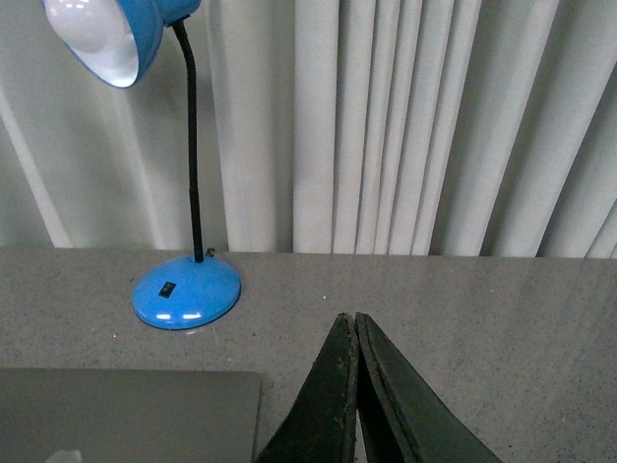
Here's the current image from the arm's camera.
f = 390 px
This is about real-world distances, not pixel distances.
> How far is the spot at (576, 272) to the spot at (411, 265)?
24.8 cm
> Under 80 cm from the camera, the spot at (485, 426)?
Yep
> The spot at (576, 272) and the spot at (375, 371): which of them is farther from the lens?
The spot at (576, 272)
